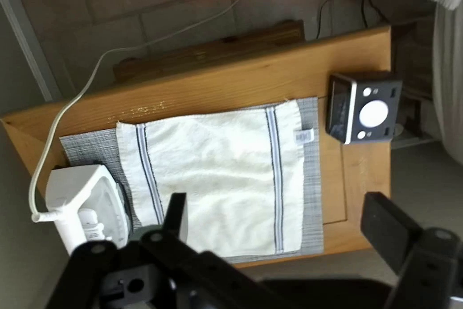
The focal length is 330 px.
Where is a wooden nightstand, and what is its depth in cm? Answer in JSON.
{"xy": [218, 91], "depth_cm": 53.3}
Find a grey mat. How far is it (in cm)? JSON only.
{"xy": [312, 188], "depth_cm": 60.9}
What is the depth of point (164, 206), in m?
0.624
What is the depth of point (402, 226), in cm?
12.6
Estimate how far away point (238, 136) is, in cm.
55.8
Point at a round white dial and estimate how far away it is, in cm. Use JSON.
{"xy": [373, 113], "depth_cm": 47.5}
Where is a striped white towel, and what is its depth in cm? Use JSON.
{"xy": [221, 178], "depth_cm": 58.9}
